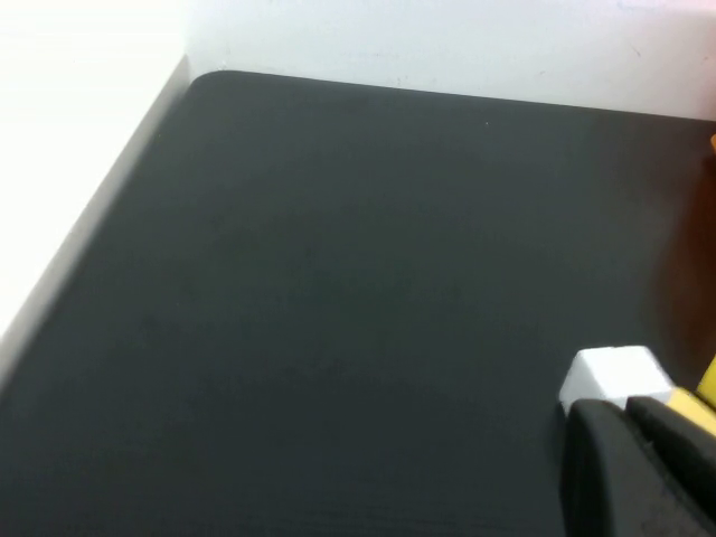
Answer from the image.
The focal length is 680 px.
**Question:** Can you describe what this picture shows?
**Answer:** A mostly empty dark surface with pale walls along its left and far edges, with a white block, some yellow pieces and dark gripper fingers at the lower right and a reddish-brown area at the right edge.

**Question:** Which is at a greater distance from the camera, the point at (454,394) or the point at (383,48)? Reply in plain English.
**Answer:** The point at (383,48) is the farther one.

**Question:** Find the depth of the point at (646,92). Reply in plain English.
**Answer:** 54.8 cm or so.

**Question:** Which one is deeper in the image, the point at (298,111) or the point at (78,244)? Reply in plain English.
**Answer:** The point at (298,111).

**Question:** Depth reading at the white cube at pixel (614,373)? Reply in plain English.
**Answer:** Approximately 30.2 cm.

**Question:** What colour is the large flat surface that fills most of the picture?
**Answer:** The large flat surface is a very dark grey, close to black.

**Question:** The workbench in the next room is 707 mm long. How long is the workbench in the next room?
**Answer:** The workbench in the next room is 707 mm long.

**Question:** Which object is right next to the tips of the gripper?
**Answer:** A white block is right next to the tips of the gripper.

